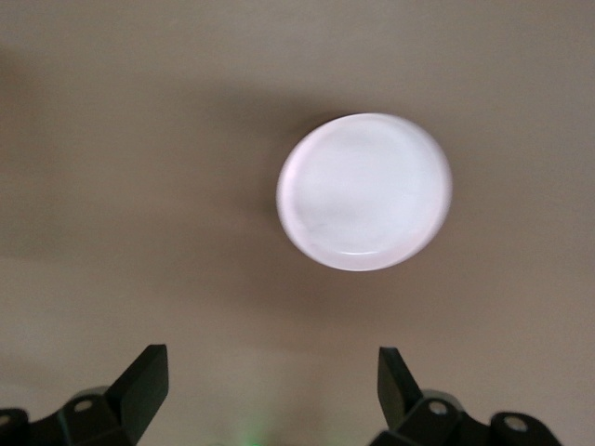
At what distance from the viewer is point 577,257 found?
0.44m

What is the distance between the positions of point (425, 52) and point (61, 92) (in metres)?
0.38

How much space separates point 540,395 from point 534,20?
1.642 feet

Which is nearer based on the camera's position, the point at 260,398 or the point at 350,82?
the point at 350,82

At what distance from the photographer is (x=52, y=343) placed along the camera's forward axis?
0.53 meters

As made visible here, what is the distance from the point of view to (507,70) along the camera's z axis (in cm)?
35.7

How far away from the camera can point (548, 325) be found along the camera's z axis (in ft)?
1.57

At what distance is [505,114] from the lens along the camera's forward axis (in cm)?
37.5

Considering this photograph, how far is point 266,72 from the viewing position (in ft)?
1.21

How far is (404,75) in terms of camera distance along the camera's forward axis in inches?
14.32

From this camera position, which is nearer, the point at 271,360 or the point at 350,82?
the point at 350,82

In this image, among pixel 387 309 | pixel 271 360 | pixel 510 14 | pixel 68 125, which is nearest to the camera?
pixel 510 14

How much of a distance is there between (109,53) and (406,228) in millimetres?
374

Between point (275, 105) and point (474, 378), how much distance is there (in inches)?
18.47

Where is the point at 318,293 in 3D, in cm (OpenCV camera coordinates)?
(2.4, 9.0, 47.2)

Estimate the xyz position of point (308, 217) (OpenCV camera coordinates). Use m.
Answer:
(0.010, -0.008, 0.426)

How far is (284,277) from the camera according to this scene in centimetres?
46.5
